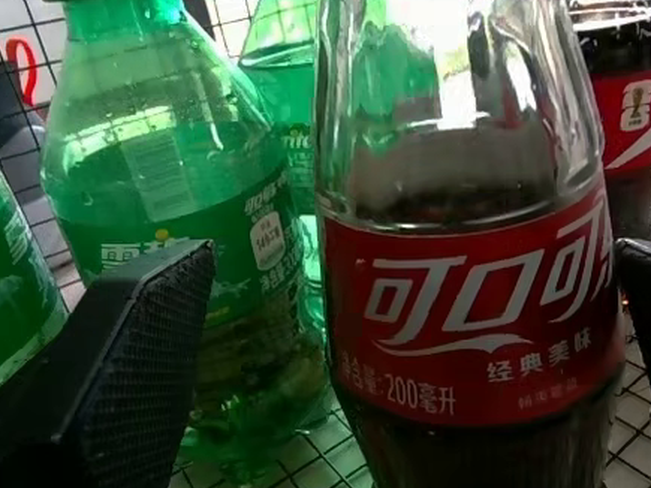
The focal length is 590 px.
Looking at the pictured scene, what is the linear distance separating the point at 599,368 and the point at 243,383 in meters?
0.107

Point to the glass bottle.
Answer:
(476,292)

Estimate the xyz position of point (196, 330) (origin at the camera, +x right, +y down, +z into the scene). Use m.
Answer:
(-0.020, 0.013, 0.093)

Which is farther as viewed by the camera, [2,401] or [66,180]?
[66,180]

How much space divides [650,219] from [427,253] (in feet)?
0.521

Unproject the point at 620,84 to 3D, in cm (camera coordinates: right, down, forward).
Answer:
(8.8, -4.8, 16.9)

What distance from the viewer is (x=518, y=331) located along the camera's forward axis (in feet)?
0.263

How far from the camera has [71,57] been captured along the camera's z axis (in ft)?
0.465

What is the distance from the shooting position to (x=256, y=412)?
175 millimetres

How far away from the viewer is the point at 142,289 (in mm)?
77

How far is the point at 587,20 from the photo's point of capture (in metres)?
0.169

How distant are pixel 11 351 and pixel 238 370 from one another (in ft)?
0.184

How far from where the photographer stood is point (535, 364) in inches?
3.21

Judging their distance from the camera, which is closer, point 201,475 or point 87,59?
point 87,59

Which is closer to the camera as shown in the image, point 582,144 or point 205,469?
point 582,144

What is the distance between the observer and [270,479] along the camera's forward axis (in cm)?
18.5

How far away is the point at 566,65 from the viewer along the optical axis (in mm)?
81
